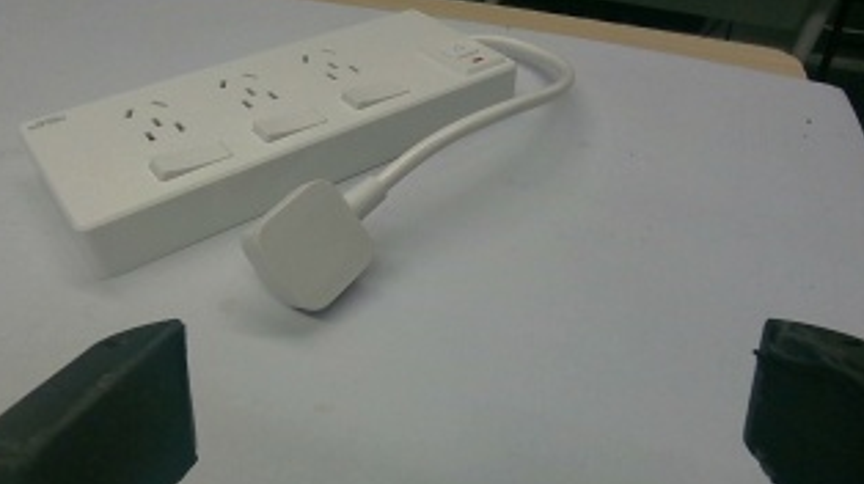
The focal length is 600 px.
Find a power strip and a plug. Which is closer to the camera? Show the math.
Power strip: at (171, 160), depth ~ 22.9 cm
Plug: at (309, 243), depth ~ 19.8 cm
Depths: 19.8 < 22.9
Answer: plug
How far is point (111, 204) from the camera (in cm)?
21.3
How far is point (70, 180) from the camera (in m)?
0.223
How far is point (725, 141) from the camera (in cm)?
29.8
